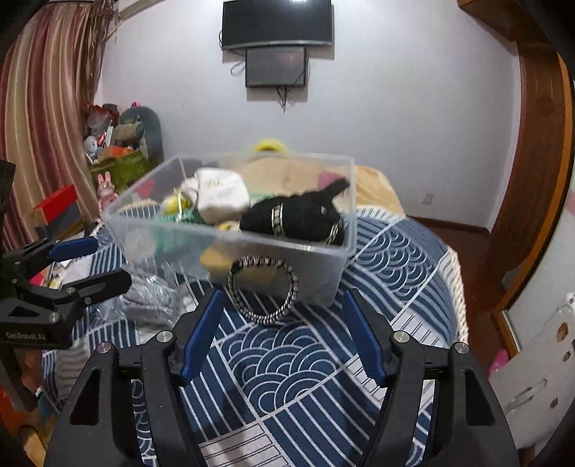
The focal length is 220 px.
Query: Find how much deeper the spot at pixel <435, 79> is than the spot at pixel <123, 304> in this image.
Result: 0.788m.
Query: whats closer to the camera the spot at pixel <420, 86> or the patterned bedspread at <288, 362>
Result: The patterned bedspread at <288, 362>.
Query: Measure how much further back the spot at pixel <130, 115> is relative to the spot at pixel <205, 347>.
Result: 1.203m.
